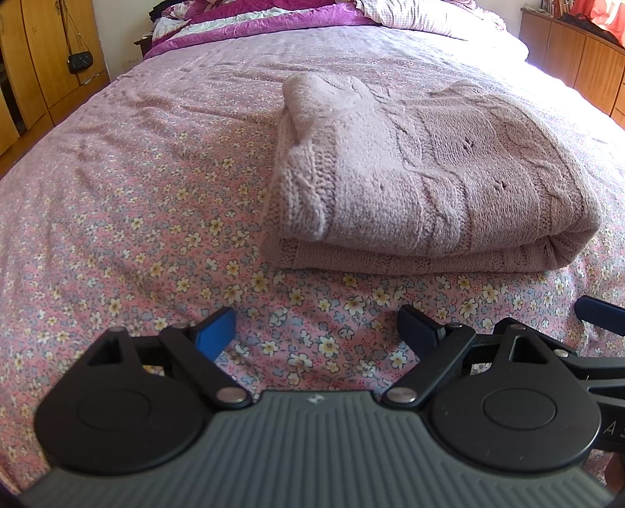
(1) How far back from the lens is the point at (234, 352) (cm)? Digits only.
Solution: 13.1
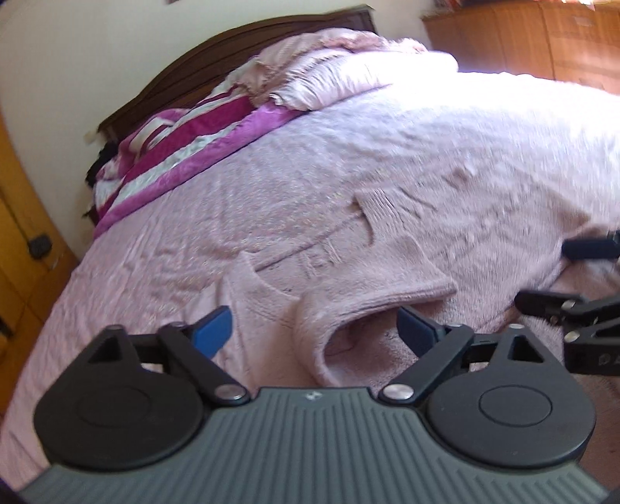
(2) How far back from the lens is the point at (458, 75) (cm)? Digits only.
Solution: 93.4
